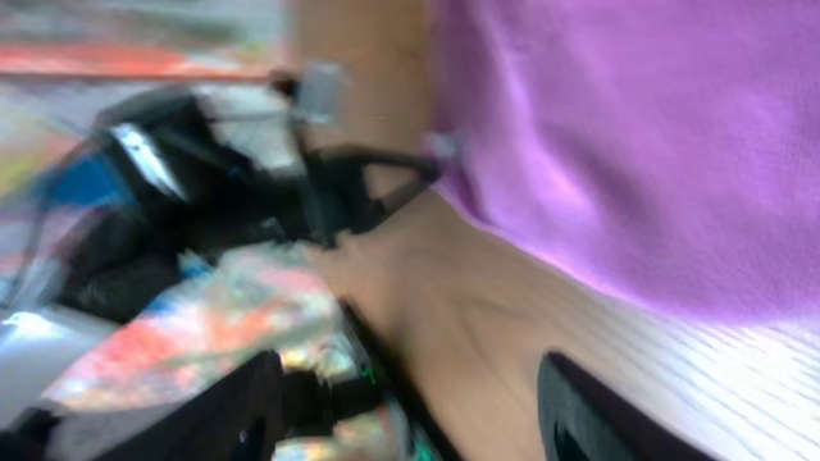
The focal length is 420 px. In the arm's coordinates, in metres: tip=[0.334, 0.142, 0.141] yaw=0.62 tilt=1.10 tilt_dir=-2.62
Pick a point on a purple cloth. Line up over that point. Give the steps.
Purple cloth: at (631, 106)
Spot straight below the gripper: (757, 260)
Offset right in the picture ≈ -0.066 m
Offset up in the picture ≈ 0.053 m
Picture right, in the arm's axes = (cos(yaw), sin(yaw)) = (cos(0.62), sin(0.62)) = (0.814, 0.581)
Picture up, in the arm's axes = (-sin(yaw), cos(yaw)) = (-0.581, 0.814)
Move = offset right · picture right + offset up · picture up = -0.066 · (0.814, 0.581) + 0.053 · (-0.581, 0.814) = (-0.085, 0.005) m
New position = tip + move = (0.334, 0.142) + (-0.085, 0.005) = (0.249, 0.147) m
Length of the move = √((-0.085)² + 0.005²) = 0.085 m
Lined up before the move (within 0.02 m)? 0.085 ≥ 0.02, so no
